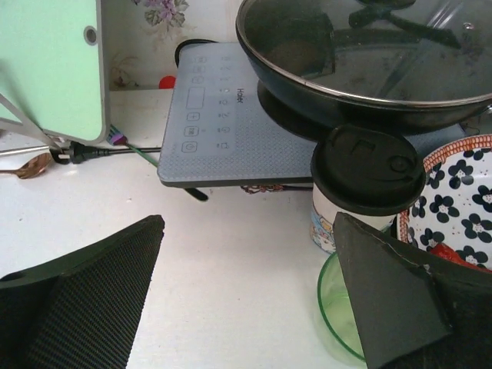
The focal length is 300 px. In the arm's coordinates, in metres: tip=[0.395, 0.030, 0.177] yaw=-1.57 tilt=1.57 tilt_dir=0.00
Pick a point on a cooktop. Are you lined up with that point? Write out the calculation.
Cooktop: at (223, 141)
Spot straight below the gripper: (251, 321)
Gap right in the image ≈ -0.028 m
Gap up in the image ≈ 0.182 m
Image right, in the arm's axes = (cos(yaw), sin(yaw)) = (cos(-1.57), sin(-1.57)) = (0.001, -1.000)
Image up, in the arm's axes = (-sin(yaw), cos(yaw)) = (1.000, 0.001)
Move = gap right × image right + gap up × image up = -0.028 × (0.001, -1.000) + 0.182 × (1.000, 0.001) = (0.182, 0.028) m
New position = tip + move = (0.395, 0.030) + (0.182, 0.028) = (0.577, 0.058) m
Length of the move = √(0.182² + 0.028²) = 0.184 m
Lined up (within 0.02 m)? 0.184 ≥ 0.02, so no
